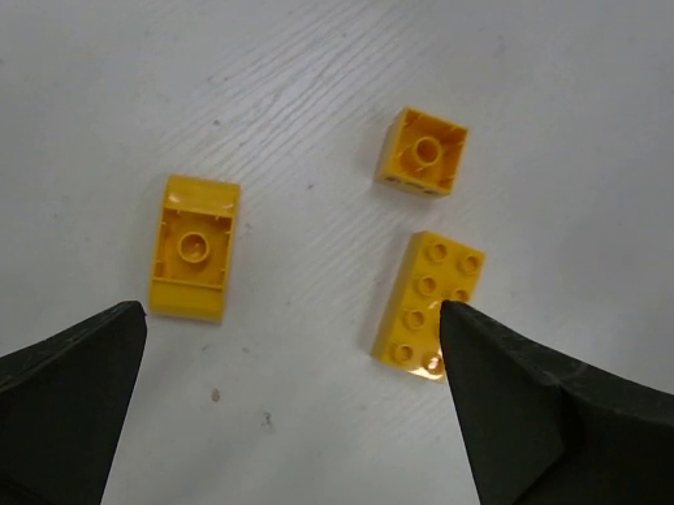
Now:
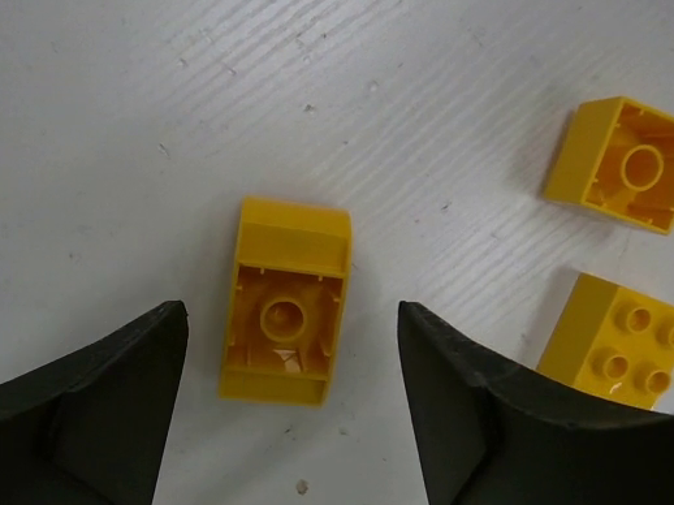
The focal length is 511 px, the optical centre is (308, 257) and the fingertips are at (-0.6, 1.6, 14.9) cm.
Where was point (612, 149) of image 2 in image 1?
[405, 139]
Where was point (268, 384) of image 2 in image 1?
[182, 292]
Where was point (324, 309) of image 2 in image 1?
[221, 240]
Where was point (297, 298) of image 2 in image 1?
[202, 232]
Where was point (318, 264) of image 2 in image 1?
[215, 209]
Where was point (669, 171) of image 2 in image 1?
[445, 152]
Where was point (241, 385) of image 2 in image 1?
[162, 292]
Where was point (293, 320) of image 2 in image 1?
[200, 248]
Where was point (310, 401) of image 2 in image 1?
[214, 313]
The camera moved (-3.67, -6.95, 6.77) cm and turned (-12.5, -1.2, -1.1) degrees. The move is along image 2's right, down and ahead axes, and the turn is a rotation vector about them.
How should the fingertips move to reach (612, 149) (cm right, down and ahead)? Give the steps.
In image 1: (405, 139)
Lens distortion: small
Without the rotation = (405, 139) rotated by (12.5, 1.2, 1.1) degrees = (428, 15)
Disparity in x = 428 - 612 = -184 px
Pixels from centre = 428 - 308 = 120 px
Depth = (focal length × move right - pixels from centre × move ahead) / disparity = (511 × (-3.67) - 120 × 6.77) / (-184) = (-1875.37 - 812.4) / (-184) = -2687.77 / (-184) = 14.6 cm
Right of the camera = (x - centre x) × depth / focal length = (612 - 308) × 14.6 / 511 = 8.7 cm
Down from the camera = (y - centre y) × depth / focal length = (149 - 257) × 14.6 / 511 = -3.1 cm
Offset = (right, down, depth) - fingertips = (8.7, -3.1, 14.6) - (-0.6, 1.6, 14.9) = (9.3, -4.7, -0.3) cm
Between the fingers? no
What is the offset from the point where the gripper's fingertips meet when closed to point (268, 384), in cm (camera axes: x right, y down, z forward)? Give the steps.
In image 1: (182, 292)
Lens distortion: small
Without the rotation = (182, 292) rotated by (12.5, 1.2, 1.1) degrees = (193, 178)
Disparity in y = 178 - 384 = -206 px
Pixels from centre = 178 - 257 = -79 px
Depth = (focal length × move down - pixels from centre × move ahead) / disparity = (511 × (-6.95) - (-79) × 6.77) / (-206) = (-3551.45 - (-534.83)) / (-206) = -3016.62 / (-206) = 14.6 cm
Right of the camera = (x - centre x) × depth / focal length = (268 - 308) × 14.6 / 511 = -1.1 cm
Down from the camera = (y - centre y) × depth / focal length = (384 - 257) × 14.6 / 511 = 3.6 cm
Offset = (right, down, depth) - fingertips = (-1.1, 3.6, 14.6) - (-0.6, 1.6, 14.9) = (-0.5, 2.0, -0.3) cm
Between the fingers? maybe
